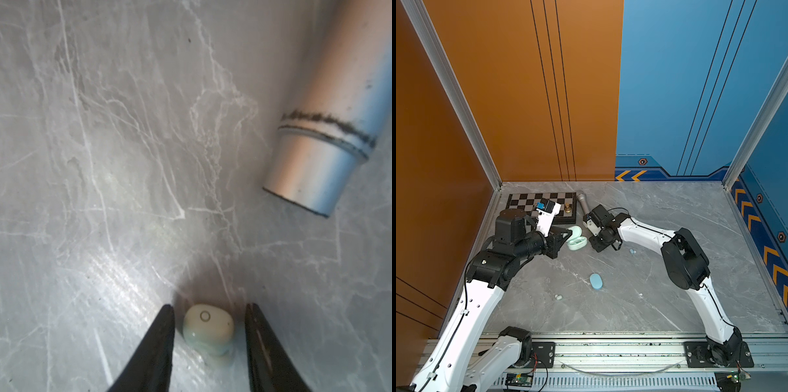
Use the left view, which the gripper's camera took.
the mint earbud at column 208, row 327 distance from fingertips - 6 mm
